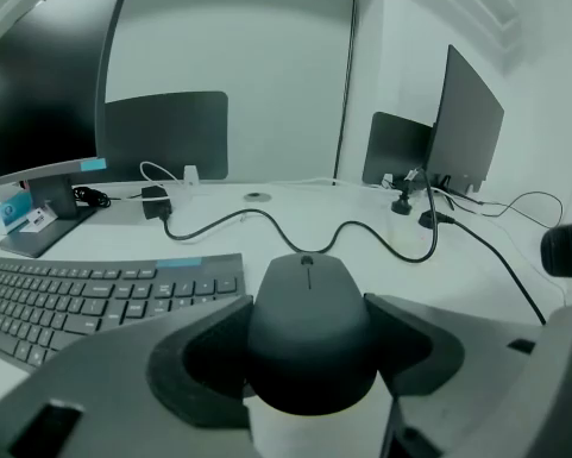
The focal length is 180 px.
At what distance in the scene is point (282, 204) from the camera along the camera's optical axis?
1.305 feet

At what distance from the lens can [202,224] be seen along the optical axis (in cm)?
30.3

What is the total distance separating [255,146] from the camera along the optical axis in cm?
69.5

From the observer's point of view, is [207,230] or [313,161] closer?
[207,230]

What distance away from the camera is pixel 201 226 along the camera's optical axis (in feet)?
0.974

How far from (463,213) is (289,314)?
65.2cm

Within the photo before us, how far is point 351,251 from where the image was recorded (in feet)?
0.827

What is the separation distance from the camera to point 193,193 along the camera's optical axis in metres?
0.431

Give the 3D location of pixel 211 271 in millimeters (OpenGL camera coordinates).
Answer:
(-74, -43, -172)

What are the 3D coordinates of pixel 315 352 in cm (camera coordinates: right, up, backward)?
(1.2, -5.6, -7.3)

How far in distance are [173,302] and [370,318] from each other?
0.495 feet

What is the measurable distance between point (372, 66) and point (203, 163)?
25.71 inches

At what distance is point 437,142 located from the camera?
346 millimetres

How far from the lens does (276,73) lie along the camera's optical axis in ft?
1.823

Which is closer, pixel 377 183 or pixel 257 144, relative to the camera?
pixel 377 183

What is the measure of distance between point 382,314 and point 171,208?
39.8 centimetres

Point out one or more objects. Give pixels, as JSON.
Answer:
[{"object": "keyboard", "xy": [87, 294]}]

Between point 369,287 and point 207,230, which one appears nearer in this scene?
point 369,287
